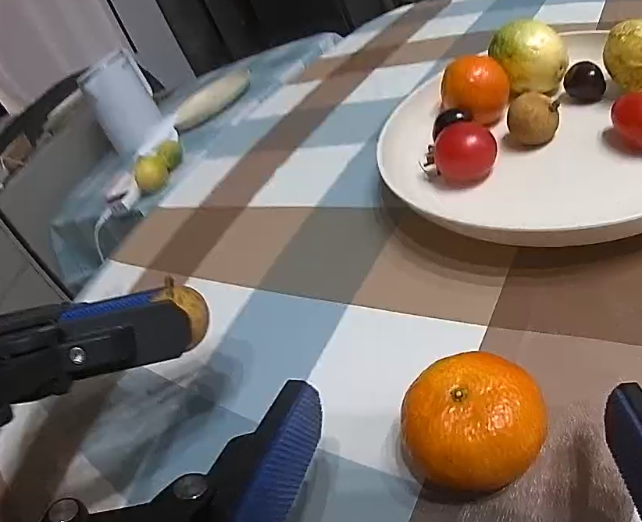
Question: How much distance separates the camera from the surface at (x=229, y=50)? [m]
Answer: 2.645

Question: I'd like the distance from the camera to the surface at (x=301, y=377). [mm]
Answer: 198

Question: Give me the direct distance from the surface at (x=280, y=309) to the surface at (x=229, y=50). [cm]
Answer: 277.6

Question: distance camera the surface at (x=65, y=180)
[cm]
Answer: 118.6

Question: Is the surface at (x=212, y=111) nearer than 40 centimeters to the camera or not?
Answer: no

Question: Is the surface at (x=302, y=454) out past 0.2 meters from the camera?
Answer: no

